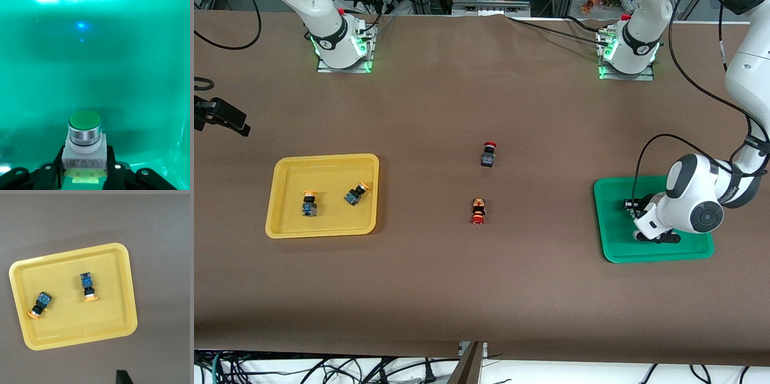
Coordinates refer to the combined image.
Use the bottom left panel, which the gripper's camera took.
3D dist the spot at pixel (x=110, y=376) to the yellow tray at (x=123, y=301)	0.241 metres.
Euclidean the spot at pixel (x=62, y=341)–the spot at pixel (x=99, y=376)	0.169 metres.
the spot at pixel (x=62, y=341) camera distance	0.579 metres.
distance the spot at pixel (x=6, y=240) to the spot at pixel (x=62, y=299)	0.229 metres.
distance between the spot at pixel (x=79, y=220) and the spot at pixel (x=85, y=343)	0.358 metres.
